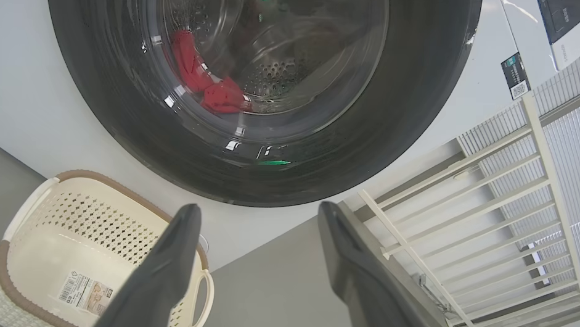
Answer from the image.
- the surface at (135, 123) observed depth: 41 cm.
- the surface at (360, 62) to the surface at (135, 123) straight line: 32 cm.
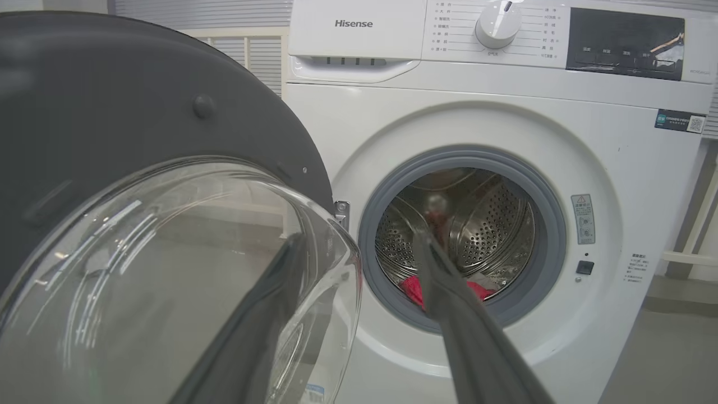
- the surface at (574, 147) observed depth: 39 cm.
- the surface at (316, 37) to the surface at (516, 45) straight line: 29 cm.
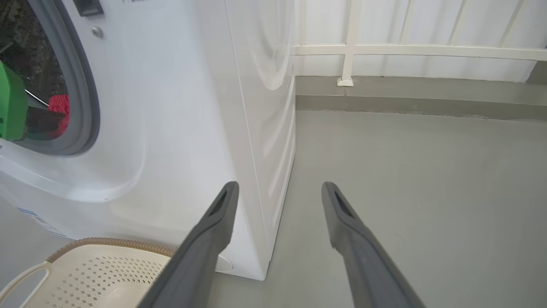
- the surface at (54, 186) observed depth: 35 cm.
- the surface at (118, 268) to the surface at (347, 134) straight line: 82 cm.
